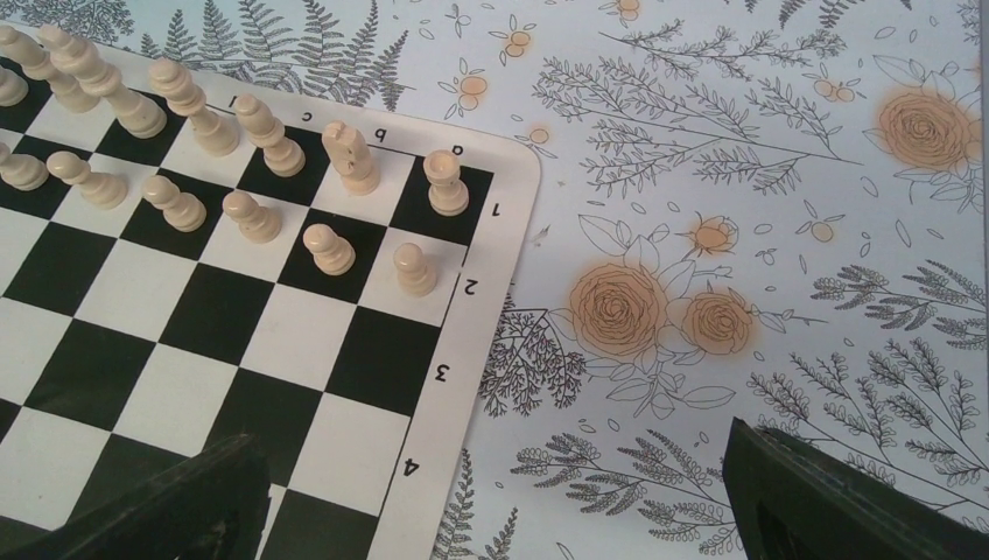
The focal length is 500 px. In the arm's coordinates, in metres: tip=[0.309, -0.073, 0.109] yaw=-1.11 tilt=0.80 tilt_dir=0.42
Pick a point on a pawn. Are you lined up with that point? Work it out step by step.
Pawn: at (331, 250)
Where the gripper would land if lowered straight down: (501, 468)
Gap right in the image ~ -0.066 m
Gap up in the image ~ 0.081 m
Image right, in the arm's axes = (cos(yaw), sin(yaw)) = (cos(-1.11), sin(-1.11)) = (0.445, -0.896)
Image up, in the arm's axes = (-sin(yaw), cos(yaw)) = (0.896, 0.445)
Move = gap right * image right + gap up * image up = -0.066 * (0.445, -0.896) + 0.081 * (0.896, 0.445) = (0.043, 0.095) m
Target = tip + move = (0.309, -0.073) + (0.043, 0.095) = (0.352, 0.022) m
Distance to move = sqrt(0.043**2 + 0.095**2) = 0.104 m
Lined up (within 0.02 m)? 0.104 >= 0.02, so no
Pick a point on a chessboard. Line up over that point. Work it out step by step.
Chessboard: at (187, 338)
Where the gripper would land if lowered straight down: (501, 468)
Gap right in the image ~ -0.129 m
Gap up in the image ~ 0.051 m
Image right, in the arm's axes = (cos(yaw), sin(yaw)) = (cos(-1.11), sin(-1.11)) = (0.445, -0.896)
Image up, in the arm's axes = (-sin(yaw), cos(yaw)) = (0.896, 0.445)
Move = gap right * image right + gap up * image up = -0.129 * (0.445, -0.896) + 0.051 * (0.896, 0.445) = (-0.012, 0.138) m
Target = tip + move = (0.309, -0.073) + (-0.012, 0.138) = (0.297, 0.065) m
Distance to move = sqrt((-0.012)**2 + 0.138**2) = 0.139 m
Already lined up (within 0.02 m)? 0.139 >= 0.02, so no
